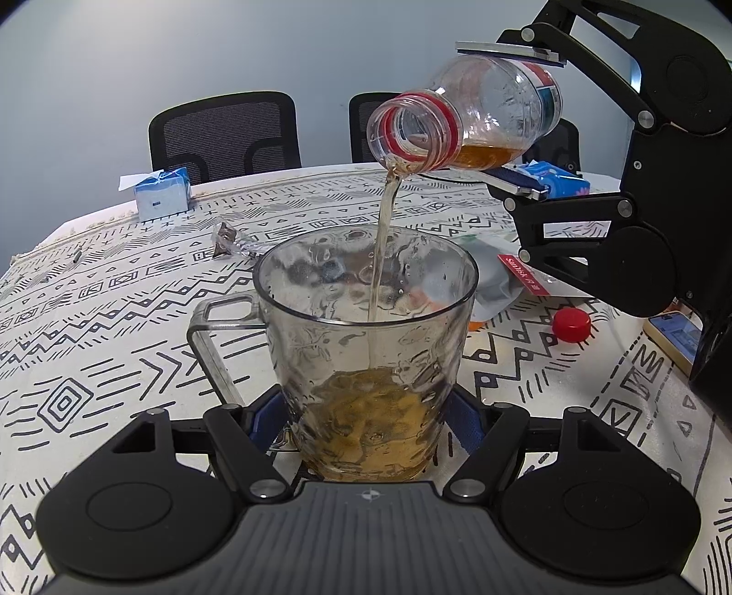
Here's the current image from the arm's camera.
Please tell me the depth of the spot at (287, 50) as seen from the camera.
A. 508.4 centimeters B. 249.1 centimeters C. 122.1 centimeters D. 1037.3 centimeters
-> C.
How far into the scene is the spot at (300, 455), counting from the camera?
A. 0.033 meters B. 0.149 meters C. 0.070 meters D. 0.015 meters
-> B.
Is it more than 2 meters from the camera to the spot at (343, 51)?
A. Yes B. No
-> B.
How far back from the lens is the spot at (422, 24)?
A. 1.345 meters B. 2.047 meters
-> A.
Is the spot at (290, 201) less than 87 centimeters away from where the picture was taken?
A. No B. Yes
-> B.
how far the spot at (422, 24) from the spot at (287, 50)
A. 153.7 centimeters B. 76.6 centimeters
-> B.
